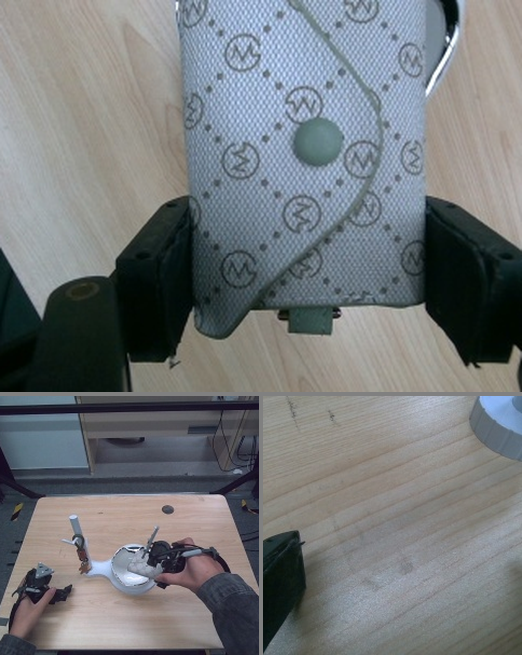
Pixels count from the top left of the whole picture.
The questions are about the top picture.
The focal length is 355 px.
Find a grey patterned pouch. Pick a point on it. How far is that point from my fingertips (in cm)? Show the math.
Where the fingertips would meet: pixel (304, 223), depth ≈ 11.2 cm
Grey patterned pouch: pixel (304, 155), depth ≈ 7.0 cm
Ahead = object depth - fingertip depth = 7.0 - 11.2 = -4.2 cm
Right of the fingertips ≈ -0.3 cm
Down from the fingertips ≈ -1.6 cm
Total distance = sqrt(ahead^2 + right^2 + down^2) = sqrt((-4.2)^2 + (-0.3)^2 + (-1.6)^2) = 4.5 cm
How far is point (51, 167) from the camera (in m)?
0.221
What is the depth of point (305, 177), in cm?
7.2
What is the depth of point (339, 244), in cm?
7.5
